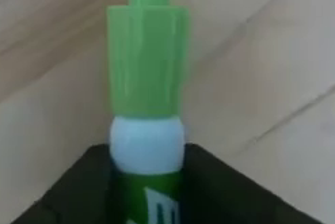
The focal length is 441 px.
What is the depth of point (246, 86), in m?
0.089
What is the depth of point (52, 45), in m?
0.086
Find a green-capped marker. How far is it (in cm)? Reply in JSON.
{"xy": [147, 136], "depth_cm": 8.5}
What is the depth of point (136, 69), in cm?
8.5
